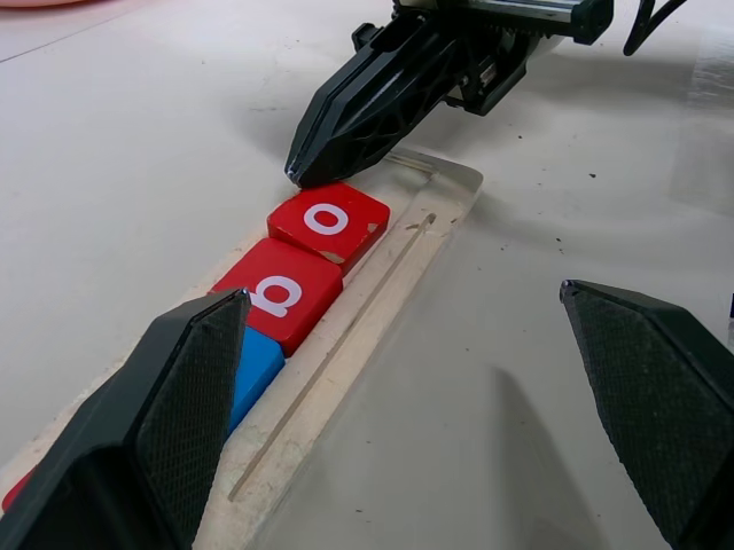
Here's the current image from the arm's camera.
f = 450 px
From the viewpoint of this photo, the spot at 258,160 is 196 mm away.
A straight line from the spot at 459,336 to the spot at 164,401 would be 88 mm long.
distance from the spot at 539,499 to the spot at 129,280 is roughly 141 mm
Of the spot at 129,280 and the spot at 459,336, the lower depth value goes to the spot at 459,336.
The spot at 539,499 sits 103 mm from the camera.
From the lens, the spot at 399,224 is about 161 mm away.
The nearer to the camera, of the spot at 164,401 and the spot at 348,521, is the spot at 164,401.
